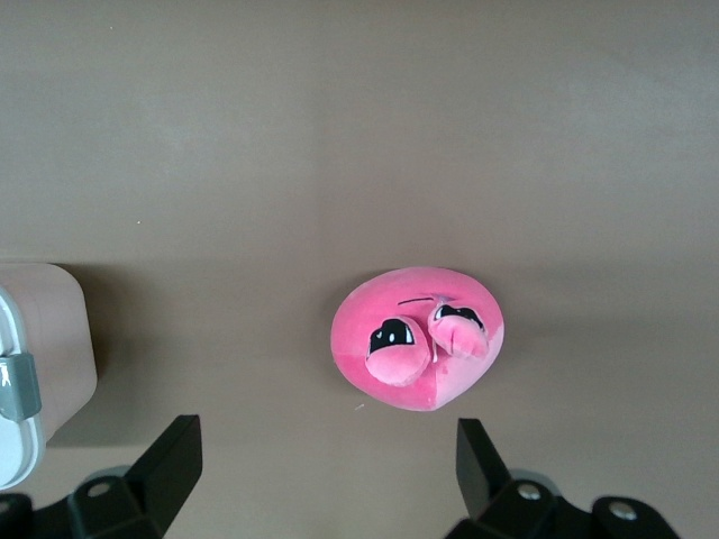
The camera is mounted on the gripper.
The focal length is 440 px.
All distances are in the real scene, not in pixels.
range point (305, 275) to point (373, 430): 8.8 in
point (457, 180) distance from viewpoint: 20.1 in
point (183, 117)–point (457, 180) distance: 13.1 in
